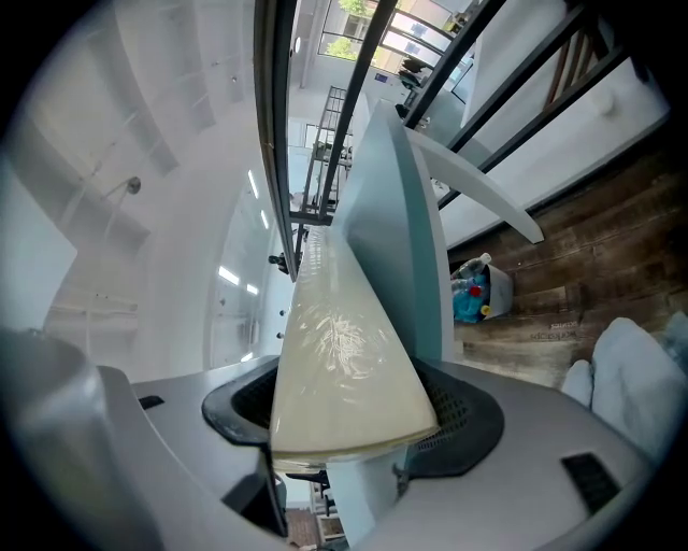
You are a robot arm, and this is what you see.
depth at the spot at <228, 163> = 2.16 m
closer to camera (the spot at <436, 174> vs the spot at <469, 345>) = the spot at <436, 174>
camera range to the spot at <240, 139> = 2.29 m
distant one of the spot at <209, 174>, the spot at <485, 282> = the spot at <209, 174>
